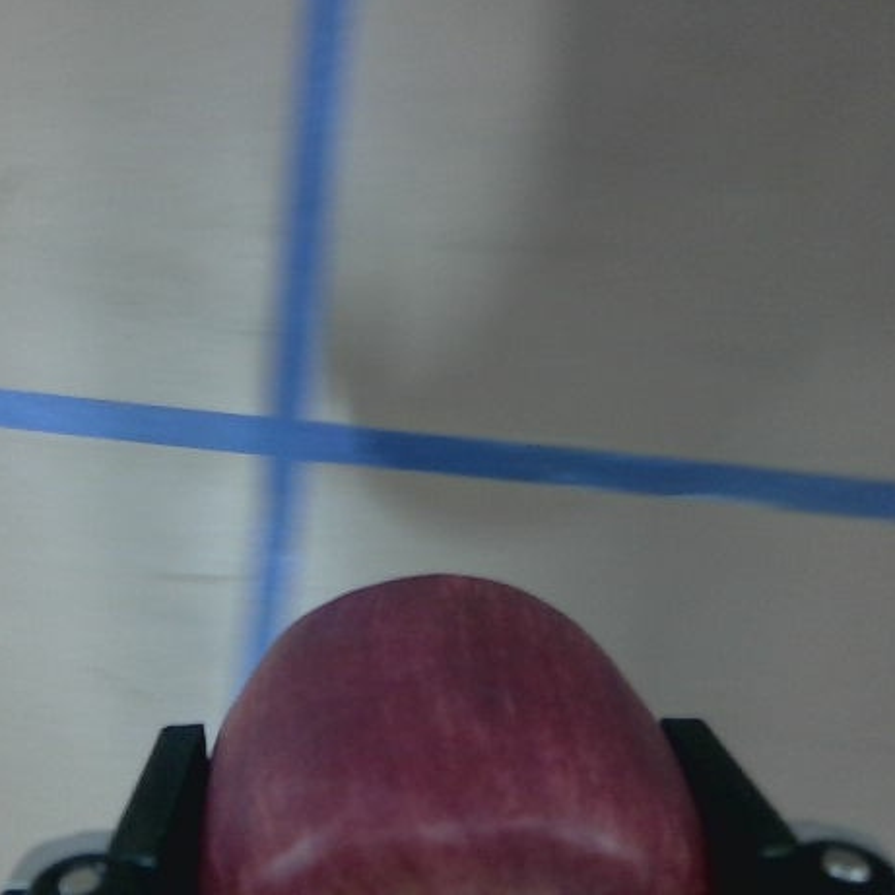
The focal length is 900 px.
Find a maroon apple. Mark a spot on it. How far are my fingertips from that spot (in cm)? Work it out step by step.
Where the fingertips would meet: pixel (428, 755), depth ~ 16.0 cm
Maroon apple: pixel (433, 738), depth ~ 13.4 cm
Forward = object depth - fingertip depth = 13.4 - 16.0 = -2.6 cm
Right of the fingertips ~ -0.1 cm
Down from the fingertips ~ -1.2 cm
Straight-line distance = sqrt(forward**2 + right**2 + down**2) = sqrt((-2.6)**2 + (-0.1)**2 + (-1.2)**2) = 2.9 cm
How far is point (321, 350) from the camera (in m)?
0.216
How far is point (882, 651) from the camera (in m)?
0.234
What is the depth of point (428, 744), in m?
0.133
